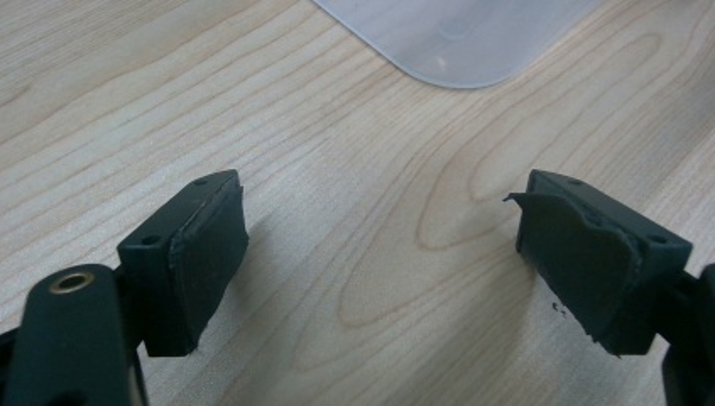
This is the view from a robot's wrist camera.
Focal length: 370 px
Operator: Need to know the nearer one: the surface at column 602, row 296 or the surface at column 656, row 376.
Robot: The surface at column 602, row 296
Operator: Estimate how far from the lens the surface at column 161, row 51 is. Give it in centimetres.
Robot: 13.5 centimeters
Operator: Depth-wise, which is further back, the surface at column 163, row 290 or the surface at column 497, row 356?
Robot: The surface at column 497, row 356
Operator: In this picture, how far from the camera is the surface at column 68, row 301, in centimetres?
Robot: 5.9 centimeters
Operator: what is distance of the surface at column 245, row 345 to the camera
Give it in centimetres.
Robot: 9.7 centimeters
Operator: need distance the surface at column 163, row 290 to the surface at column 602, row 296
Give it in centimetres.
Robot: 8.0 centimeters
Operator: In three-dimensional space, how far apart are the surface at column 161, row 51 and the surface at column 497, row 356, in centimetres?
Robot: 15.1 centimeters
